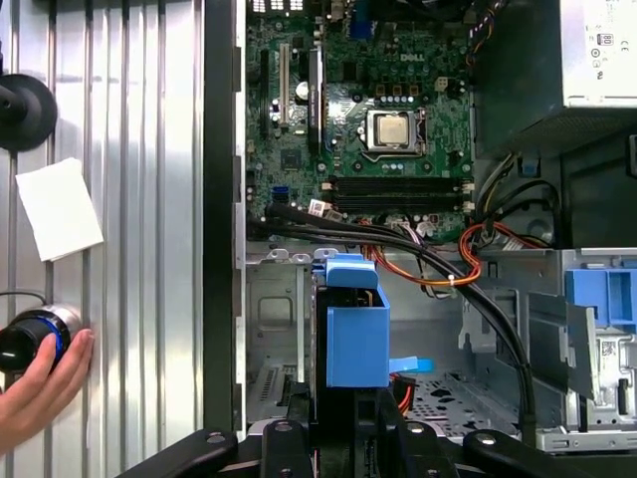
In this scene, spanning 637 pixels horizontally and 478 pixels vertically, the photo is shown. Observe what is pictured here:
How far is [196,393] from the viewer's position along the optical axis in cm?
42.4

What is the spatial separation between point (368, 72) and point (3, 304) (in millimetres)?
461

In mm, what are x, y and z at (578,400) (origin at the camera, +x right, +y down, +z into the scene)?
(184, 111, 276)

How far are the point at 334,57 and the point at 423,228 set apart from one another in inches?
8.21

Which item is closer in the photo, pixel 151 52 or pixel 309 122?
pixel 309 122

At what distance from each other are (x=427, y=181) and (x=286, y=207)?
0.528ft

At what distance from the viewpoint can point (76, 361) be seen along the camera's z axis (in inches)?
15.48

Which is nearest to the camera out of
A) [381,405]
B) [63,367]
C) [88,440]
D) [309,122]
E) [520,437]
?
[381,405]

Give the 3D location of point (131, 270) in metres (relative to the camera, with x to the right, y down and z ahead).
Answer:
(-0.203, 0.029, 0.424)

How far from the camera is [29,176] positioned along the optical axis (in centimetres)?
41.9

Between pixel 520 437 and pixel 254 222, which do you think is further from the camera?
pixel 254 222

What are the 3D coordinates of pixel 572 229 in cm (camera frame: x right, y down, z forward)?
(27.4, -1.6, 42.0)

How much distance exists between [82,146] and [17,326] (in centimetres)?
19.5

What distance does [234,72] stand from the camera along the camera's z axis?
0.265 metres

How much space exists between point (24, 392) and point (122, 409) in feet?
0.315

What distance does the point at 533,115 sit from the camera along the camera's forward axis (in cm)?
32.5

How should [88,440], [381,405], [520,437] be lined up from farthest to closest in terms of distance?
[88,440] → [520,437] → [381,405]

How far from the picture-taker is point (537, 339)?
1.011 feet

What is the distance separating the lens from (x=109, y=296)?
0.423m

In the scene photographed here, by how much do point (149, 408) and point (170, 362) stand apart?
5.4 centimetres

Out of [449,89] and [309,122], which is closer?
[309,122]

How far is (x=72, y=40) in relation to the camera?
43.0cm

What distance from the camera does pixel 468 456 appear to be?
0.103 meters
